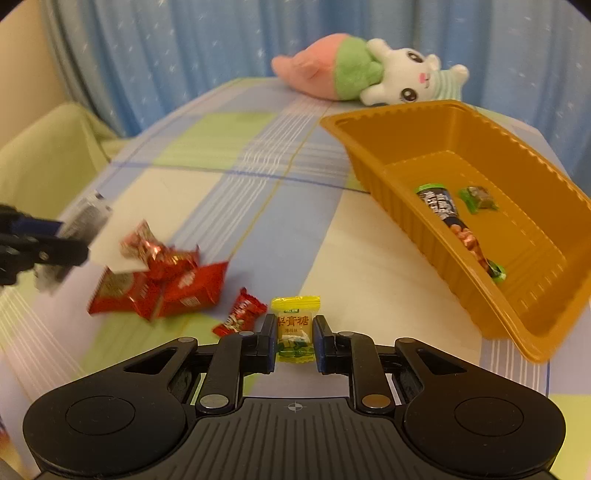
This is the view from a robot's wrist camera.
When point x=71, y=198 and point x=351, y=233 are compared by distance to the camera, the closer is point x=351, y=233.
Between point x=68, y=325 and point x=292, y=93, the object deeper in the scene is point x=292, y=93.
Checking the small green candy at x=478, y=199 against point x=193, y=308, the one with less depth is point x=193, y=308.
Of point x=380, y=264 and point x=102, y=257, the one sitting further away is point x=102, y=257.
